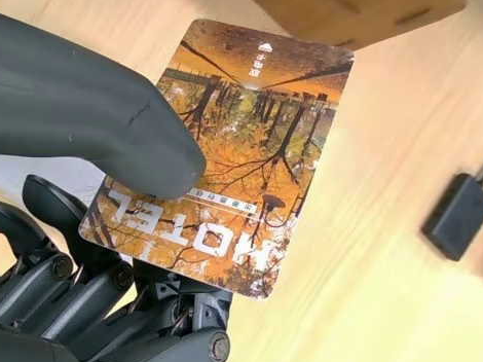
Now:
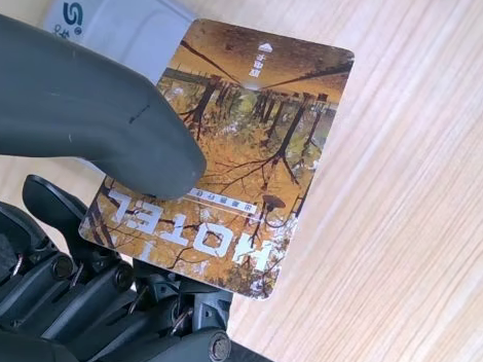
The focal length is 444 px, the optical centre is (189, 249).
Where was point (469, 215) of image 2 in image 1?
[316, 252]
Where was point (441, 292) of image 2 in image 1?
[299, 310]
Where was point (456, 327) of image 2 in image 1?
[312, 338]
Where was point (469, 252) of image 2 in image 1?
[317, 280]
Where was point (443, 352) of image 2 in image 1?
[303, 358]
